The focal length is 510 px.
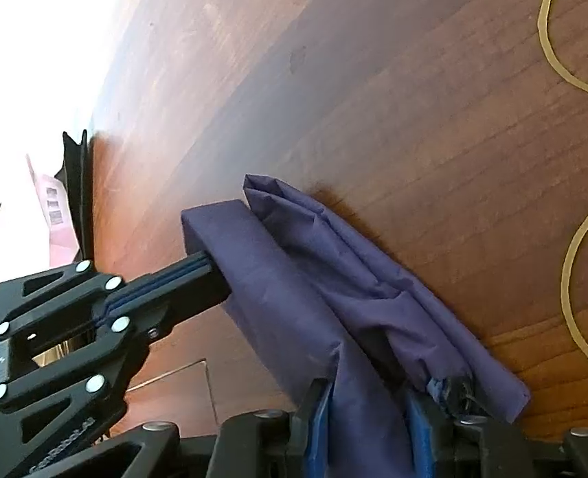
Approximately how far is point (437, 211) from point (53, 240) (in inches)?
21.85

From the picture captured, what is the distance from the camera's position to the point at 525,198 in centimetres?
13.1

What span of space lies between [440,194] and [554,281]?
47 mm

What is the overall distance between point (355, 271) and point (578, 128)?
0.269 ft

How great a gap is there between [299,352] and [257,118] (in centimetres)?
14.5

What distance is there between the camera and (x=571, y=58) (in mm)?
117

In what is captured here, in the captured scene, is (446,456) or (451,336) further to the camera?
(451,336)

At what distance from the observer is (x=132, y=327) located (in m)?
0.179

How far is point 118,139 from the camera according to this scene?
1.613 ft

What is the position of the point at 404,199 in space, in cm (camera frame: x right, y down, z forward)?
(3.7, -1.3, 16.9)

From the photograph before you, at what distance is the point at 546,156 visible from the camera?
125 millimetres

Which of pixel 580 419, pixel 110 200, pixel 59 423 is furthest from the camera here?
pixel 110 200

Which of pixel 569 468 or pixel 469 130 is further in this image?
pixel 469 130

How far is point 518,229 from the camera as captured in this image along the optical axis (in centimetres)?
13.3

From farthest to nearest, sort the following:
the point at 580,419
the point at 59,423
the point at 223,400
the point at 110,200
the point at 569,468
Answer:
the point at 110,200
the point at 223,400
the point at 59,423
the point at 580,419
the point at 569,468

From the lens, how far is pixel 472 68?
0.476 ft

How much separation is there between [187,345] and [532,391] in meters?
0.241

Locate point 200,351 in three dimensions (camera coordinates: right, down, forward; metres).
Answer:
(-0.059, 0.069, 0.308)

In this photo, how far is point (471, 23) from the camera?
0.144 m

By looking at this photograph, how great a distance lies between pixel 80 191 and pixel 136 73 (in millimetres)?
189

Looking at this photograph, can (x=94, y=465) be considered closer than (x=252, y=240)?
Yes

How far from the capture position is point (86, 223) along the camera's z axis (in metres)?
0.570

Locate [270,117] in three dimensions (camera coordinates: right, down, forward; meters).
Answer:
(-0.012, -0.058, 0.243)
